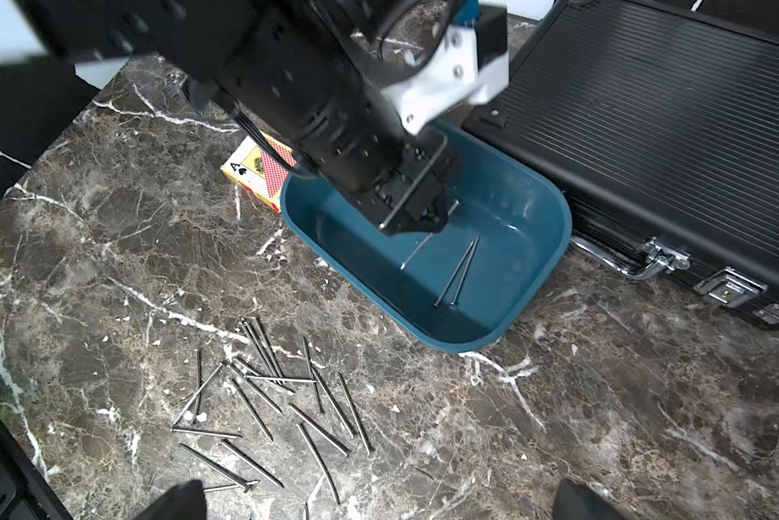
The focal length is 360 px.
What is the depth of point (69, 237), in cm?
47.3
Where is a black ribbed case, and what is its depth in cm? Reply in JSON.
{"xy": [713, 138], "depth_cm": 28.5}
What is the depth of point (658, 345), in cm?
30.1
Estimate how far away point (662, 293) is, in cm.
31.3
